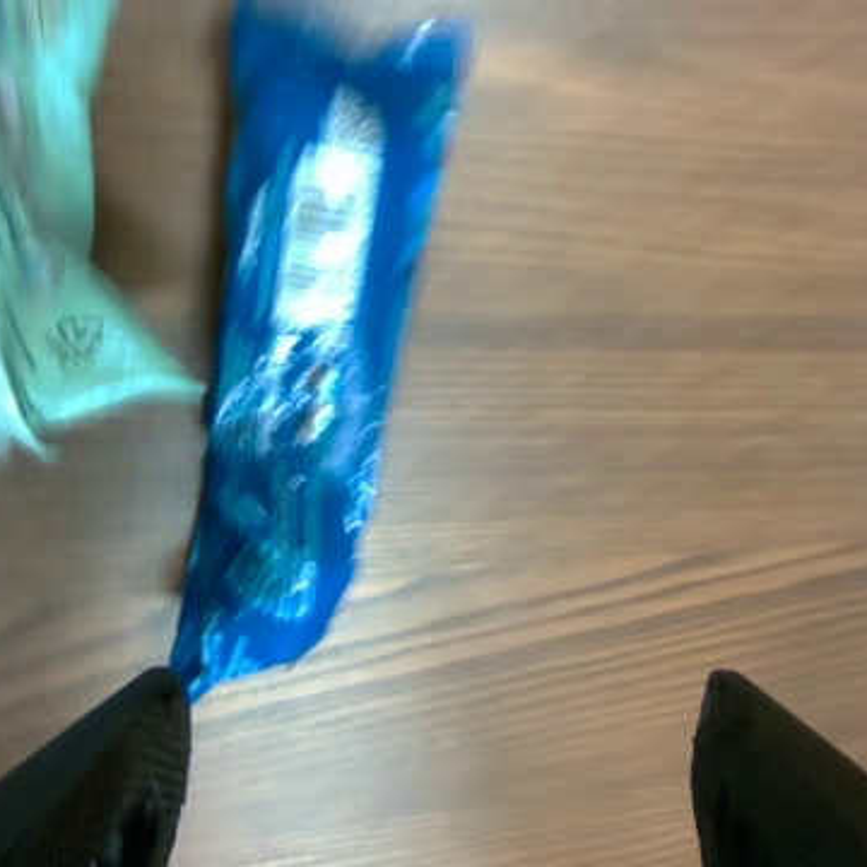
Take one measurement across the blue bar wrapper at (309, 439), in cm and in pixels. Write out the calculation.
Real size: about 15.0 cm
Edges: (287, 663), (349, 54)
Size in the image = sqrt((349 - 287)^2 + (663 - 54)^2) = 612 px
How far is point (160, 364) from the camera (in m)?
0.174
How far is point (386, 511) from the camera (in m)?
0.247
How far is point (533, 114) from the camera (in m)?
0.202
